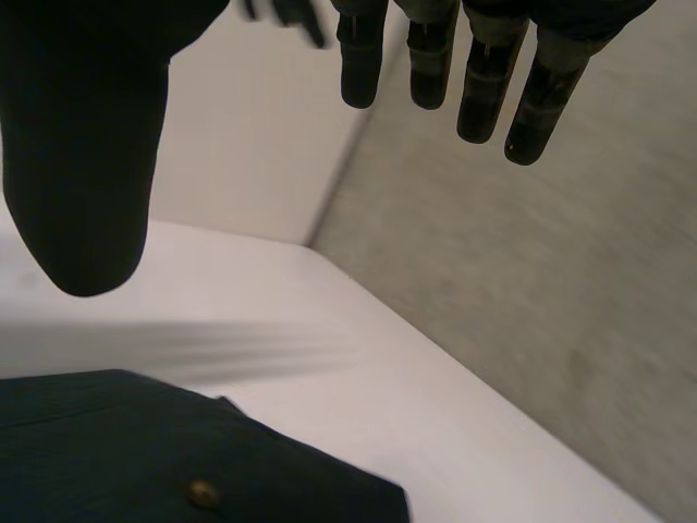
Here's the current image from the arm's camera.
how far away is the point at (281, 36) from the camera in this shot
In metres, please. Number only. 0.716
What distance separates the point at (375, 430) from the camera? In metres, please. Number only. 0.427
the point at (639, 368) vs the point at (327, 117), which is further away point at (327, 117)
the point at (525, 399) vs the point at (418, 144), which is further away point at (418, 144)
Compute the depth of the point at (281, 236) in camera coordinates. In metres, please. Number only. 0.931
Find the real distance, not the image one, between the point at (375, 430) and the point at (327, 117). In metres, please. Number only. 0.638
